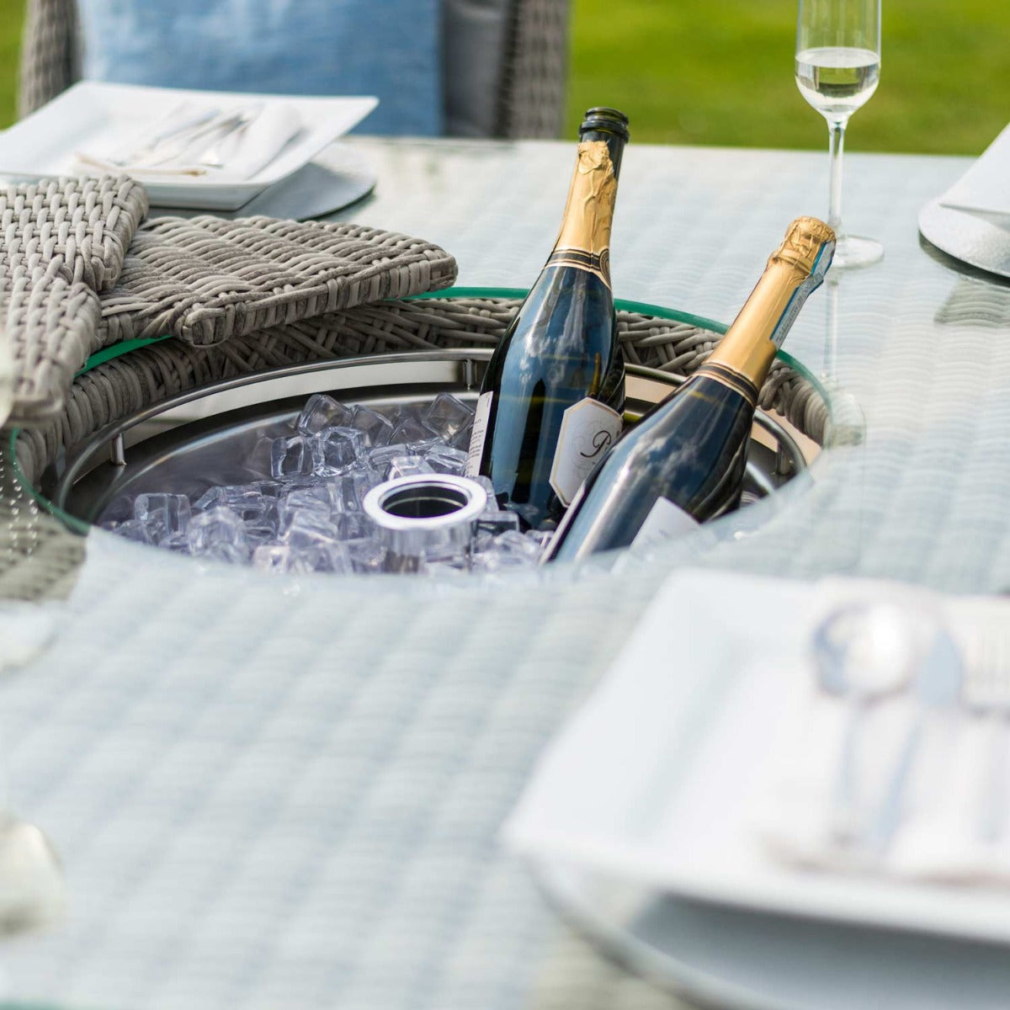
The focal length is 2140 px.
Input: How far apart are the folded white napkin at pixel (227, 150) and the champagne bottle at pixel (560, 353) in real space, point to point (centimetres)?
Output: About 38 centimeters.
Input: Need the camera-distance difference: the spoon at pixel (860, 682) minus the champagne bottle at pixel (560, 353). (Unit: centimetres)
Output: About -38 centimeters.
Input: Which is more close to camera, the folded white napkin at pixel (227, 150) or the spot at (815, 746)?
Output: The spot at (815, 746).
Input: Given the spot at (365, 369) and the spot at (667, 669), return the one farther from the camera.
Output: The spot at (365, 369).
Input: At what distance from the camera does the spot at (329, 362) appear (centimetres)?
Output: About 135 centimeters.
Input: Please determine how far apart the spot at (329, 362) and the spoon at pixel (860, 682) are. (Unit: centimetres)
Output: About 52 centimeters.
